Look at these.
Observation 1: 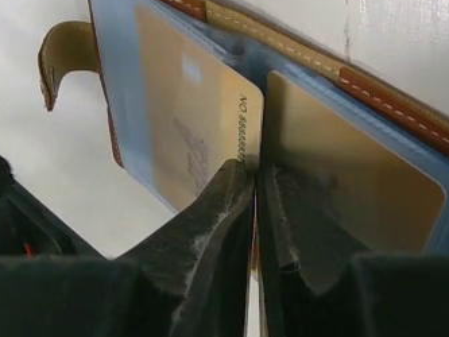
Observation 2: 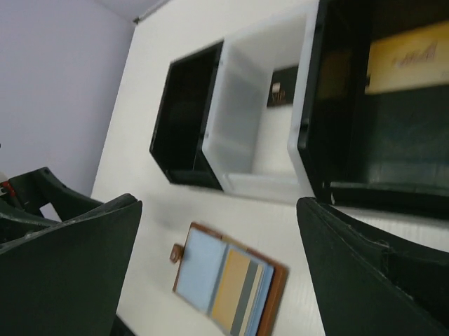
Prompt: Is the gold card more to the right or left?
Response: right

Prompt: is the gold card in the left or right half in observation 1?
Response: right

